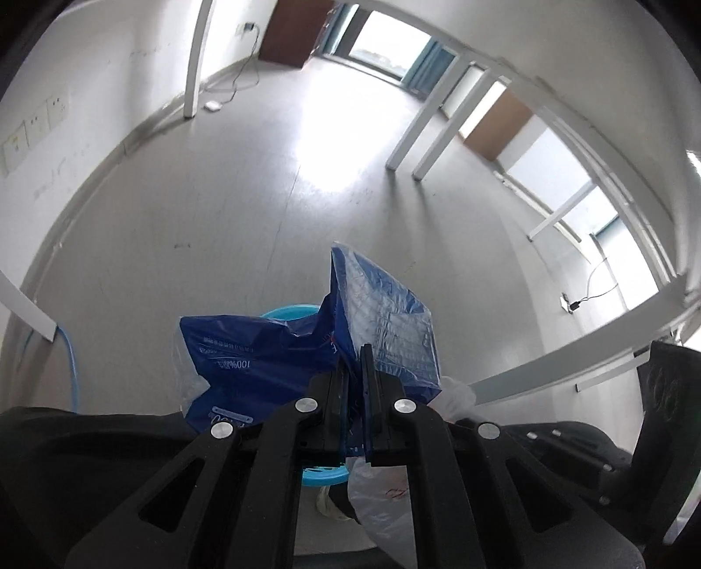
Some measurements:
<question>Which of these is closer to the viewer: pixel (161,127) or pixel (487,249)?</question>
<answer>Pixel (161,127).</answer>
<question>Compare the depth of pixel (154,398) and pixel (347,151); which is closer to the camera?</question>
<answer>Pixel (154,398).</answer>
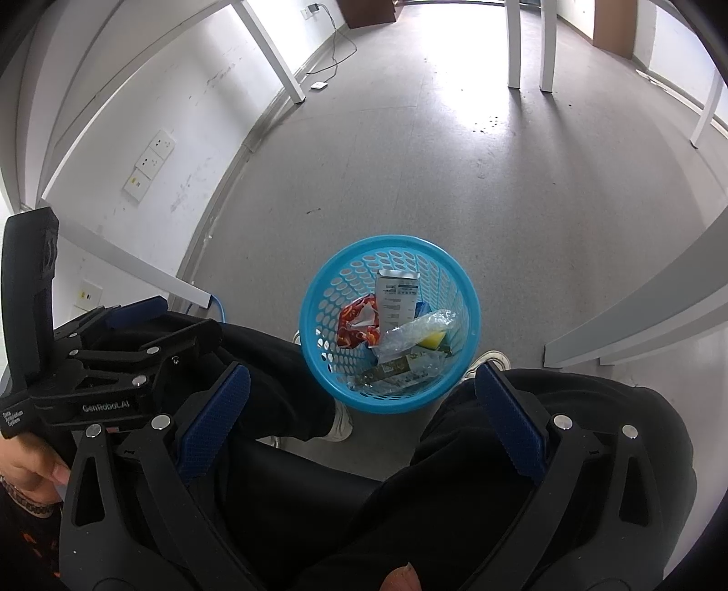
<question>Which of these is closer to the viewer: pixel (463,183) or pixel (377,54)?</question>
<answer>Pixel (463,183).</answer>
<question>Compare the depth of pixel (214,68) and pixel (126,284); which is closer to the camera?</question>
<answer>Pixel (126,284).</answer>
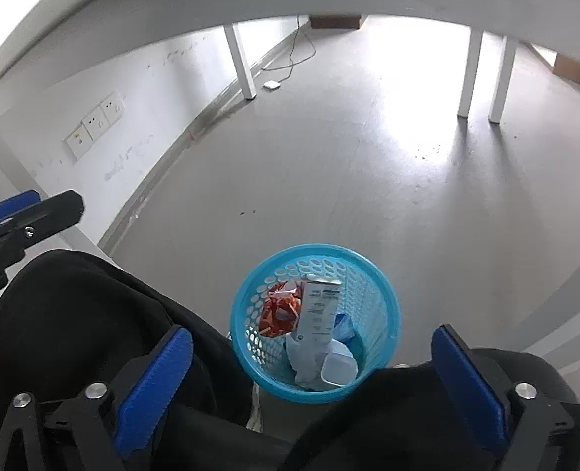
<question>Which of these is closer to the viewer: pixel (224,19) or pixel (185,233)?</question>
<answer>Pixel (224,19).</answer>
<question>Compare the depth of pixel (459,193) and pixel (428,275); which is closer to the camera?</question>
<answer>Pixel (428,275).</answer>
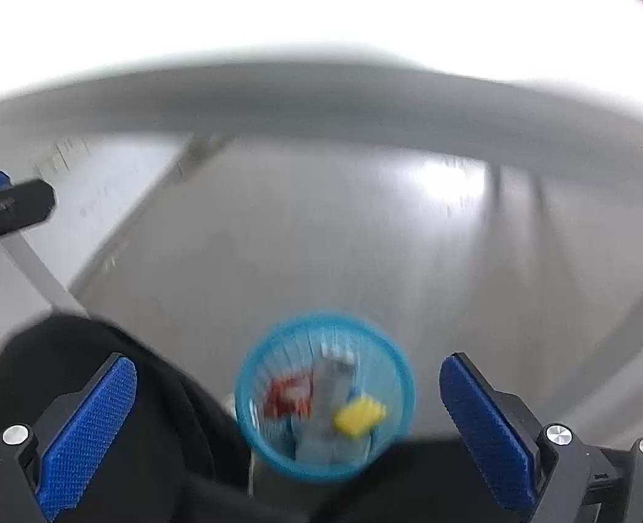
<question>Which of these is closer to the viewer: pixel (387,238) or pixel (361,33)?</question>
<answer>Pixel (361,33).</answer>
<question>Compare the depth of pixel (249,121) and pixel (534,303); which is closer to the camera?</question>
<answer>Pixel (249,121).</answer>
